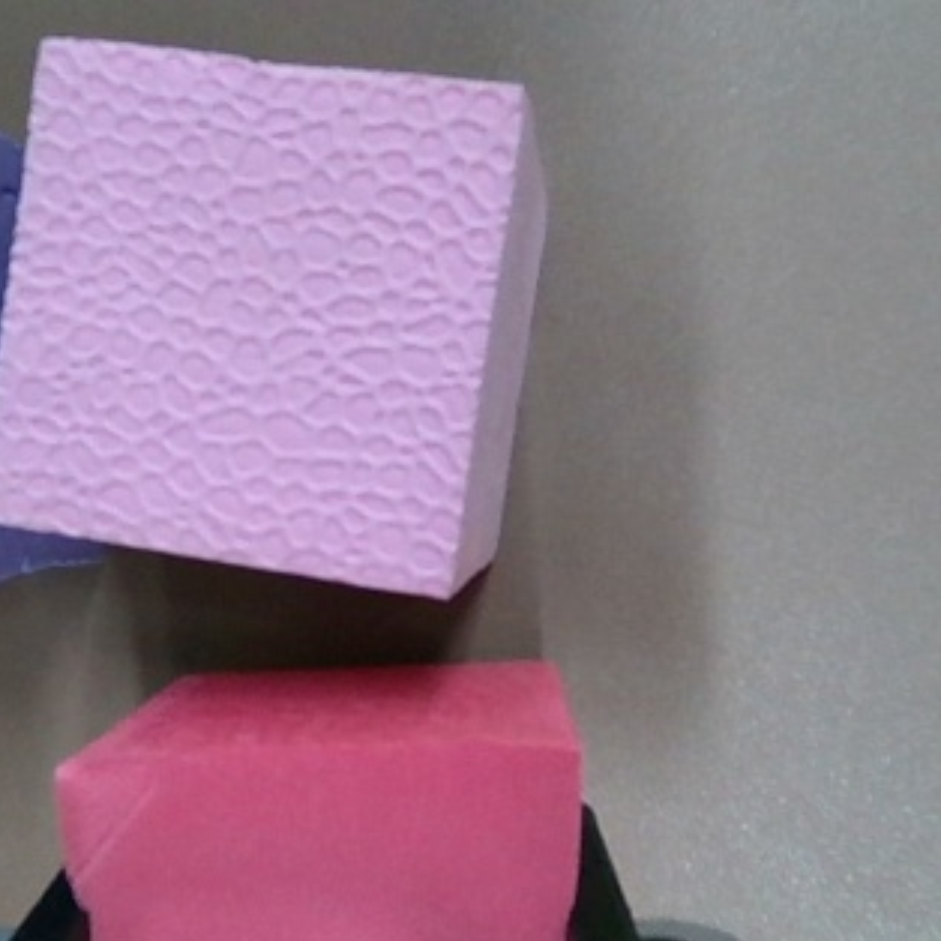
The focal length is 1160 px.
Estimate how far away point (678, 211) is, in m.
0.189
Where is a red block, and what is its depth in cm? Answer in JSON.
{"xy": [322, 915], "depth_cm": 12.3}
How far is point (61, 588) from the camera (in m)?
0.202
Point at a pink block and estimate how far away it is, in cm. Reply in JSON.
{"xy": [253, 313], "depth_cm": 13.5}
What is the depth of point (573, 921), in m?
0.129
